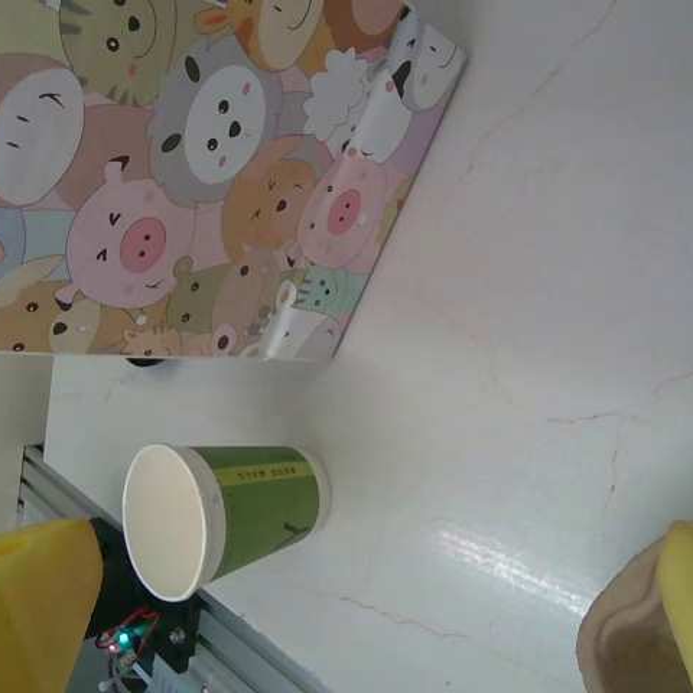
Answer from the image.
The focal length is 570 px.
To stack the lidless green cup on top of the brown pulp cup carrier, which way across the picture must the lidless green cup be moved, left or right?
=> Right.
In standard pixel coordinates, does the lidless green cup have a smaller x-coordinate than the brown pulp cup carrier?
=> Yes.
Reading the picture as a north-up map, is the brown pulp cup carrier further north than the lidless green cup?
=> No.
